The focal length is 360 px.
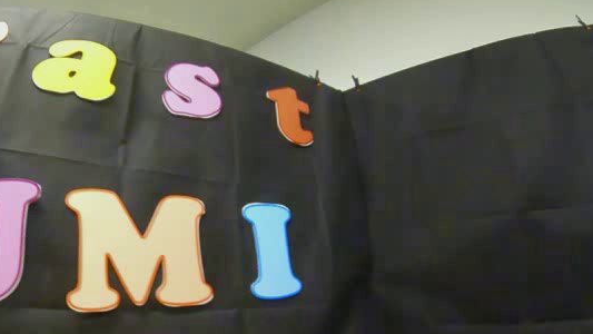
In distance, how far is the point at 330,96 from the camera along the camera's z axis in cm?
145.1

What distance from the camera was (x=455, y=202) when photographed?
1017 millimetres

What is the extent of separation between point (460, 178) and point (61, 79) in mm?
1149

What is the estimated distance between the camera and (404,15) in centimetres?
169.8

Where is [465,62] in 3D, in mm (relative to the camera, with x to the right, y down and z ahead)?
(680, -499, 1251)

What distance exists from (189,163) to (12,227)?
18.00 inches

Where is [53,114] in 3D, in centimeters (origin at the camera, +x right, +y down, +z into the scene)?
(-53.4, -17.4, 68.2)

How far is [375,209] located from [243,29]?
1.845m

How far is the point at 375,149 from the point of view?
3.996ft

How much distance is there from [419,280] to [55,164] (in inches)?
39.57

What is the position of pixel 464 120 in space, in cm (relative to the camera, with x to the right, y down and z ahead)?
(58.1, -21.1, 113.5)

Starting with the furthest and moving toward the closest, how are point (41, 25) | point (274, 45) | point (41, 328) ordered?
point (274, 45) → point (41, 25) → point (41, 328)

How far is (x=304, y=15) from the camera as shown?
223.7cm

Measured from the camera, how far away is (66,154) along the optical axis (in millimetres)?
660

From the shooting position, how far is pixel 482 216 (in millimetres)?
962

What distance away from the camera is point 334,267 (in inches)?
40.43

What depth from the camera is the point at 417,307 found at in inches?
36.07

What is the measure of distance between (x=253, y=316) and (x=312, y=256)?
0.277 meters

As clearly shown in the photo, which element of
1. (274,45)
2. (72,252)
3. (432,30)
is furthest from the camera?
(274,45)

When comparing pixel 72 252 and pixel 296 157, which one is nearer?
pixel 72 252

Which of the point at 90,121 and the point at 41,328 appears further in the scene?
the point at 90,121

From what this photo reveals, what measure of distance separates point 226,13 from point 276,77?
1257mm

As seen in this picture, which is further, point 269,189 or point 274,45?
point 274,45
